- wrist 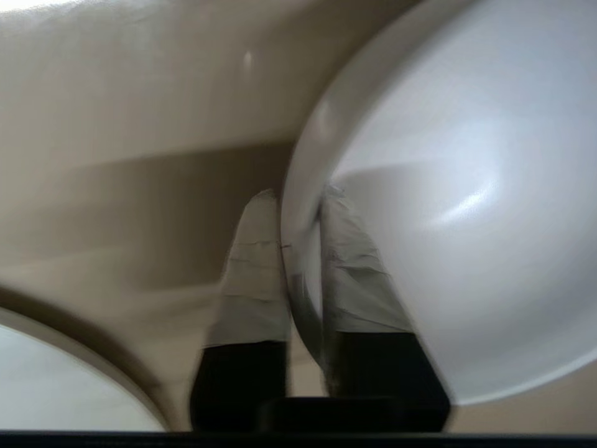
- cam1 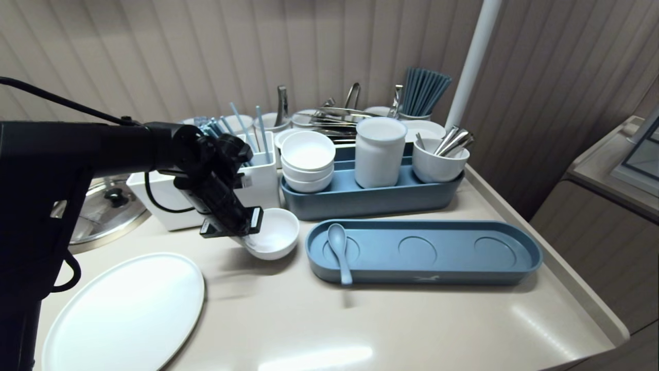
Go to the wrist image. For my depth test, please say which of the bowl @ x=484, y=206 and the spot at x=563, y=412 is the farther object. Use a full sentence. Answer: Seen from the camera, of the bowl @ x=484, y=206 and the spot at x=563, y=412 the further one is the spot at x=563, y=412.
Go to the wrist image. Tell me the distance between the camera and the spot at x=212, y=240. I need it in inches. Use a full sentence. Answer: The distance from the camera to the spot at x=212, y=240 is 6.2 inches.
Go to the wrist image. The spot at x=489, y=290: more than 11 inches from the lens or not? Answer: No
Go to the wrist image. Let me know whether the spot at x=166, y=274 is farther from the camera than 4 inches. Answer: Yes
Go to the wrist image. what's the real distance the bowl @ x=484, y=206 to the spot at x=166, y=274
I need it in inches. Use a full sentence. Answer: The 3D distance between the bowl @ x=484, y=206 and the spot at x=166, y=274 comes to 5.1 inches.
